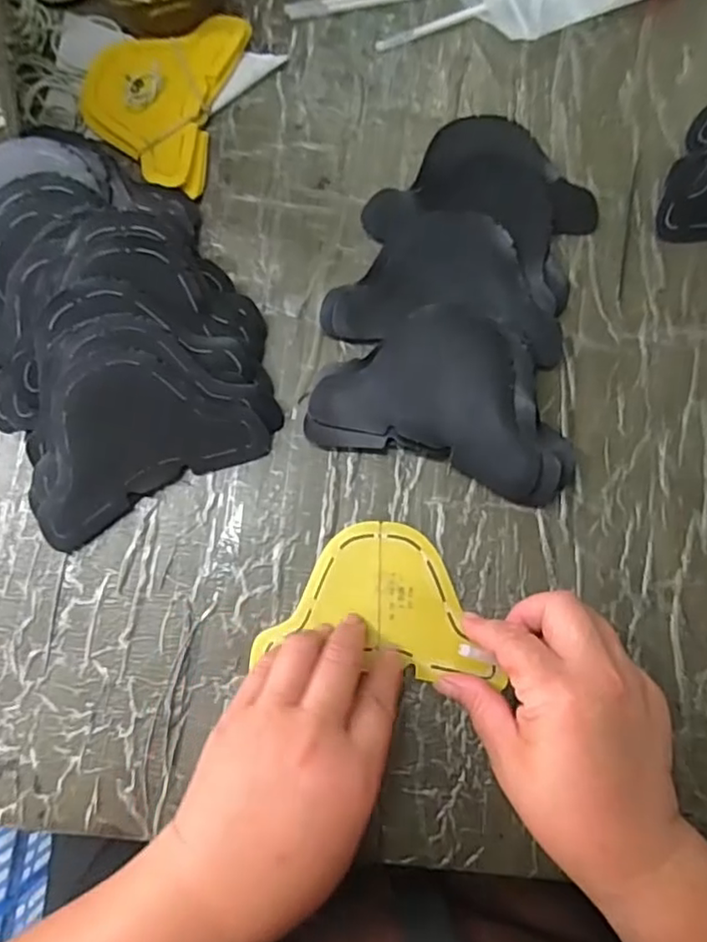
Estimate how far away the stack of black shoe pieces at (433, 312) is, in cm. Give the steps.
Edges: (505, 118), (505, 501)
Actual size ~ 23.4 cm
Size in the image = 501 - 118 = 383 px
Focal length ~ 630 px
Depth = focal length * actual size / size in the image = 630 * 23.4 / 383 = 38.5 cm
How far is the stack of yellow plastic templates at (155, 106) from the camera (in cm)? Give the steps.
Edges: (221, 14), (167, 188)
Actual size ~ 12.1 cm
Size in the image = sqrt((221 - 167)**2 + (188 - 14)**2) = 182 px
Depth = focal length * actual size / size in the image = 630 * 12.1 / 182 = 41.9 cm
